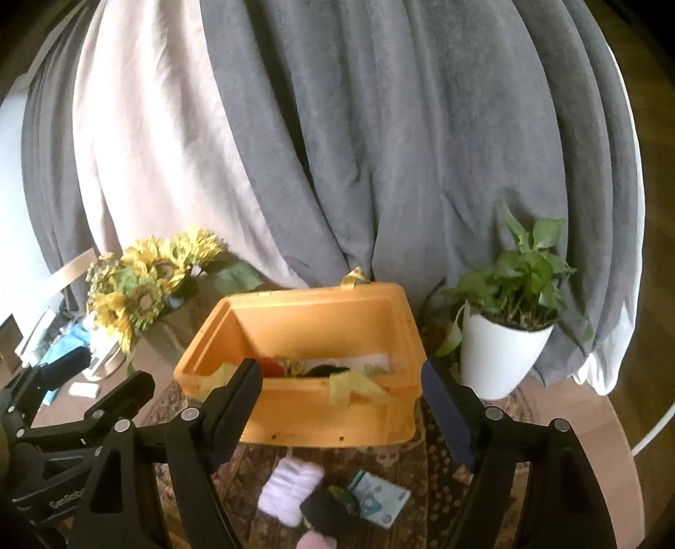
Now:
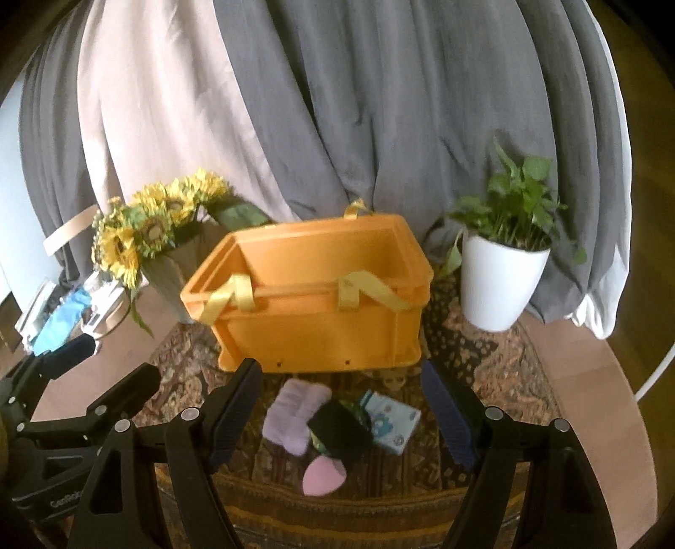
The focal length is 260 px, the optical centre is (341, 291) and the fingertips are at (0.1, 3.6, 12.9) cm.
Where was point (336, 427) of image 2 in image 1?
[325, 511]
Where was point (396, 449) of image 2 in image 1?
[384, 526]
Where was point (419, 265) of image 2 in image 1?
[413, 350]
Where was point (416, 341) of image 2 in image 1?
[411, 418]
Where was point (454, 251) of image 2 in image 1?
[454, 329]
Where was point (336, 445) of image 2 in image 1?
[326, 526]
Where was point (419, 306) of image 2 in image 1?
[412, 399]
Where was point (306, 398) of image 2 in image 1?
[299, 481]
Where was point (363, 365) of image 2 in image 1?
[356, 442]
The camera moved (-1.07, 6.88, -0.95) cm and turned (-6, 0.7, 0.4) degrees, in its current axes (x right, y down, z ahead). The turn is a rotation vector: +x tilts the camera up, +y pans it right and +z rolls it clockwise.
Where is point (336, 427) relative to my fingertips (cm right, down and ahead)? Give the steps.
Same point in image 1: (325, 511)
Lens distortion: too large to triangulate
Depth by eye ≈ 20.4 cm
Right of the camera ≈ -0.5 cm
Down from the camera ≈ 11.8 cm
Offset = (right, down, depth) - fingertips = (-0.5, 11.8, 20.4) - (0.1, 3.6, 12.9) = (-0.6, 8.2, 7.5) cm
Between the fingers? no
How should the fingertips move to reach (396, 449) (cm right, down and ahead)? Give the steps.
Same point in image 1: (384, 526)
Lens distortion: too large to triangulate
Depth by eye ≈ 22.4 cm
Right of the camera ≈ 5.6 cm
Down from the camera ≈ 16.0 cm
Offset = (right, down, depth) - fingertips = (5.6, 16.0, 22.4) - (0.1, 3.6, 12.9) = (5.5, 12.4, 9.5) cm
Between the fingers? no
